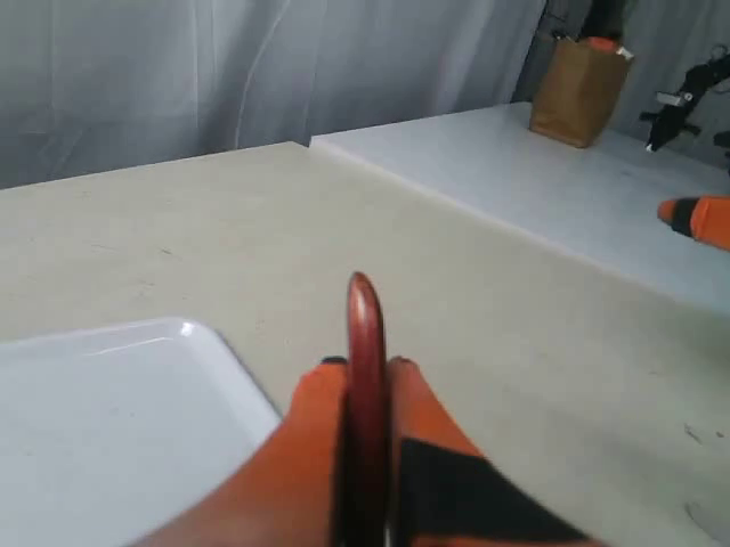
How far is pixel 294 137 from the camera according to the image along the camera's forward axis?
104.6 cm

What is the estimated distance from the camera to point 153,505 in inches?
11.30

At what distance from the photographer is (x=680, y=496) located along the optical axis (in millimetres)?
389

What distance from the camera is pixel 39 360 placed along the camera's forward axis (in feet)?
1.16

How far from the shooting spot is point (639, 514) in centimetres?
36.4

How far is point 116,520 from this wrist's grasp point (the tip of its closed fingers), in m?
0.22

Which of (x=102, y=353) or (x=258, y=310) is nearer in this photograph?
(x=102, y=353)

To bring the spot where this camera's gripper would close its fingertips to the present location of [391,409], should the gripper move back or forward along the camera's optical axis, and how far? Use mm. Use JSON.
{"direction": "back", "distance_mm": 26}

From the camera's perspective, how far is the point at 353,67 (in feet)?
3.61

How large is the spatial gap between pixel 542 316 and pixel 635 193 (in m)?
0.69

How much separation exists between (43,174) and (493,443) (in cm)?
59.7

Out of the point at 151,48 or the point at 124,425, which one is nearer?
the point at 124,425

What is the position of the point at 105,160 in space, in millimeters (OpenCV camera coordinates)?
(-336, -115, 739)

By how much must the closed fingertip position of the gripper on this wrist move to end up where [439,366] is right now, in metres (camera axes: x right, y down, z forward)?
(0.060, 0.064, 0.337)

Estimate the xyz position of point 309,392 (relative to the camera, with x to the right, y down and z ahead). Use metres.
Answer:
(-0.010, 0.026, 0.099)

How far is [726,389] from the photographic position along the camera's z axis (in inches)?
21.17

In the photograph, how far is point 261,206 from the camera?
660mm

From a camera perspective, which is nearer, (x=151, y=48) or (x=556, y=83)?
(x=151, y=48)

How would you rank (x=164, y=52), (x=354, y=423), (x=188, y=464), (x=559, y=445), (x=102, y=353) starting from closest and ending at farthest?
(x=354, y=423)
(x=188, y=464)
(x=102, y=353)
(x=559, y=445)
(x=164, y=52)

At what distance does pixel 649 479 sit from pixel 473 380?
0.447ft

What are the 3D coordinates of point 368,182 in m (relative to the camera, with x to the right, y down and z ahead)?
(0.008, -0.097, 0.835)

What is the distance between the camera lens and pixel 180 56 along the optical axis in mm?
762

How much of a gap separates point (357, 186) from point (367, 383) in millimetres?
717

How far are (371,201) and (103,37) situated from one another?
0.38 metres

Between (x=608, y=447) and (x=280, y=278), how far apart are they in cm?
30.2

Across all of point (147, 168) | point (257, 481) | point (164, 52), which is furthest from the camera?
point (164, 52)

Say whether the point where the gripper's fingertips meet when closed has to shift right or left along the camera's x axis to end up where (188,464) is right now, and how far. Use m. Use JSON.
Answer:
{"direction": "left", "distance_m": 0.099}
